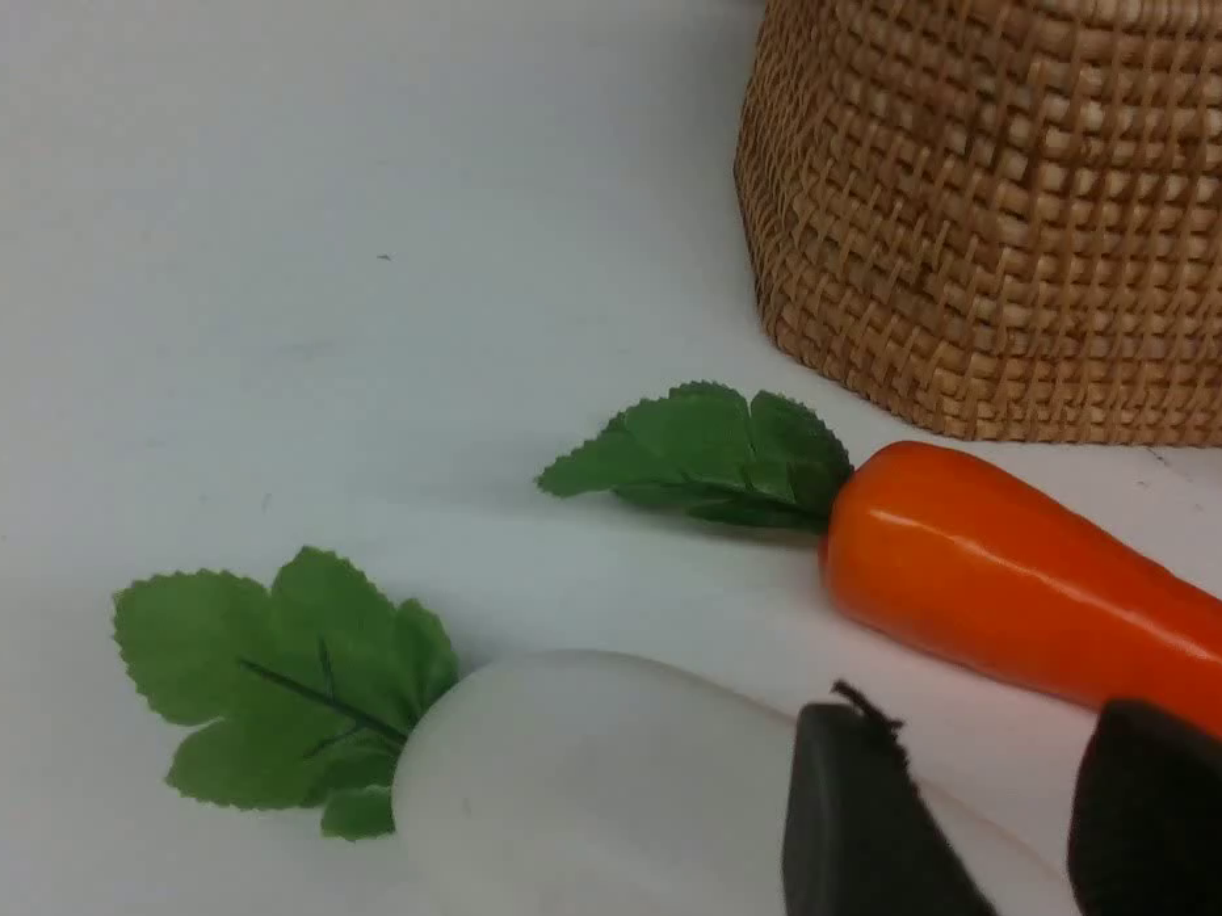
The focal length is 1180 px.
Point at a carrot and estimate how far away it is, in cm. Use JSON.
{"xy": [1050, 603], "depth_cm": 24.7}
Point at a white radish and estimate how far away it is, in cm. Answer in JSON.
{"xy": [579, 774], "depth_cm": 23.0}
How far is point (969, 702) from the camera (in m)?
0.259
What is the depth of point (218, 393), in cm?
31.7
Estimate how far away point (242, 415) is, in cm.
31.1
